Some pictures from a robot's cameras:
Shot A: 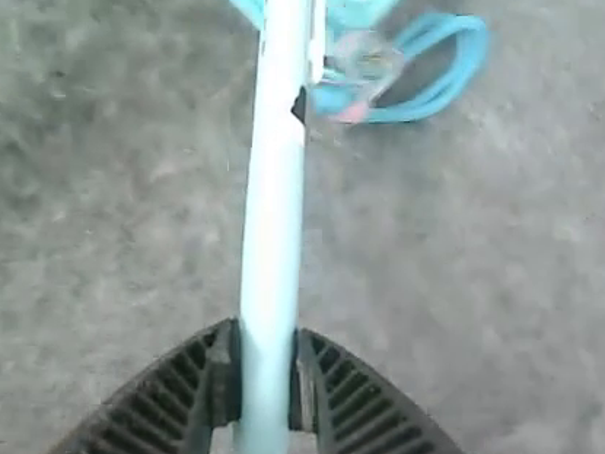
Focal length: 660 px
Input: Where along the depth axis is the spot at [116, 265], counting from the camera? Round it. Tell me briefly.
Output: The depth is 0.27 metres.
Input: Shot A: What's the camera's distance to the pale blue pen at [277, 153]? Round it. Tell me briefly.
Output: The camera is 0.14 metres from the pale blue pen at [277, 153].
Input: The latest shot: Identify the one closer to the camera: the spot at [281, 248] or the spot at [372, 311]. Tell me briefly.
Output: I'd say the spot at [281, 248].
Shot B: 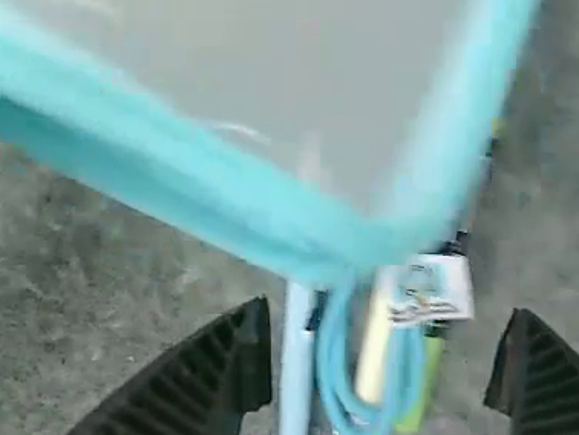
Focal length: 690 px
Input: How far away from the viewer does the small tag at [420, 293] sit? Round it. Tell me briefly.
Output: It's roughly 0.25 metres from the lens.
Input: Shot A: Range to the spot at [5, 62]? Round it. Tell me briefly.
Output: Approximately 0.27 metres.
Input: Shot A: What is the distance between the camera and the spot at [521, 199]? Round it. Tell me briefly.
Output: I'd say 0.31 metres.
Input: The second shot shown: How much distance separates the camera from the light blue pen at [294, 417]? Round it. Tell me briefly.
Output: About 0.26 metres from the camera.
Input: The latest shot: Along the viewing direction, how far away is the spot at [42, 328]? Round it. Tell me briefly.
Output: I'd say 0.26 metres.
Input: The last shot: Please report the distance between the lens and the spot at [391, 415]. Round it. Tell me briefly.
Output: Roughly 0.26 metres.
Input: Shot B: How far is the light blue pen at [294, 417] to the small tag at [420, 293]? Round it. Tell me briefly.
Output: Somewhere around 0.07 metres.
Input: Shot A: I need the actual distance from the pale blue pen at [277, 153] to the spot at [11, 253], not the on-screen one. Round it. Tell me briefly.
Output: Straight line: 0.17 metres.
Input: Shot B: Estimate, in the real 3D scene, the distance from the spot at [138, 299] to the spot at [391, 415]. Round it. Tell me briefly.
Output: Roughly 0.10 metres in a straight line.
